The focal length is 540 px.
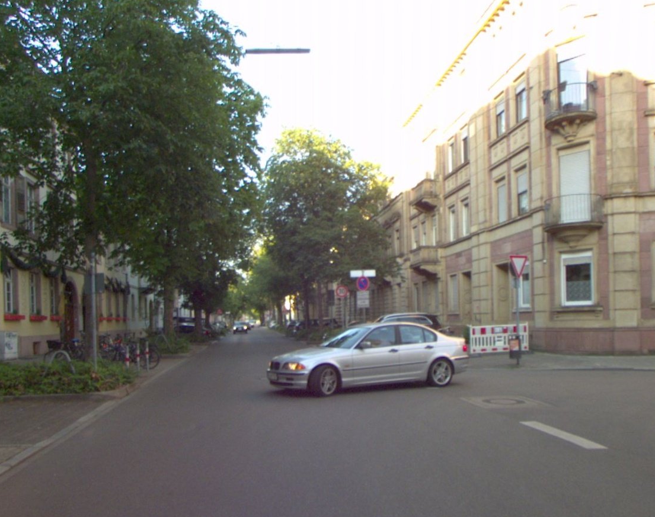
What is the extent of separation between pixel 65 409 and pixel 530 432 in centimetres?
831

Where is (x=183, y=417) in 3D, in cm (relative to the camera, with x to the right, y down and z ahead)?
(-250, 276, 898)

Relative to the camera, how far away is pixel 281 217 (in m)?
36.9

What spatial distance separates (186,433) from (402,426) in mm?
3182

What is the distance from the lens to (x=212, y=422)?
328 inches

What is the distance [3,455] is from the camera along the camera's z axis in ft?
21.5

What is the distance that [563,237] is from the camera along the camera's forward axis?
18235 millimetres

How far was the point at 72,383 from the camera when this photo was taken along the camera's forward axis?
33.6 feet

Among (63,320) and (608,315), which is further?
(63,320)

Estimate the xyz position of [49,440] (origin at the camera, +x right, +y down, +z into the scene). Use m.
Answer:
(-4.12, 2.69, 7.53)

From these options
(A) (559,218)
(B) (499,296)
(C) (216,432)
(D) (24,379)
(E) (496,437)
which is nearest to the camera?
(E) (496,437)

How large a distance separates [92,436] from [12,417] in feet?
7.96

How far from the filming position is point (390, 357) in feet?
35.1

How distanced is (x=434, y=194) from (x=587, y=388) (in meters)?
19.2

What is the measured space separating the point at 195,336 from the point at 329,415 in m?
29.5

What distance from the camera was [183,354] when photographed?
23.4 meters

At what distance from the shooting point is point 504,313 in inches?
915

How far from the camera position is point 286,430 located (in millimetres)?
7568

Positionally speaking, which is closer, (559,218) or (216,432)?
(216,432)

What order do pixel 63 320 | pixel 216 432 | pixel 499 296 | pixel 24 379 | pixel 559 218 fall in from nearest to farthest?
pixel 216 432 → pixel 24 379 → pixel 559 218 → pixel 499 296 → pixel 63 320

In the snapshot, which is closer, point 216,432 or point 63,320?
point 216,432

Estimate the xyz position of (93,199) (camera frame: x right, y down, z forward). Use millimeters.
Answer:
(-5353, -1295, 12295)

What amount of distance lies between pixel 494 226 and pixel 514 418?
16.2 metres
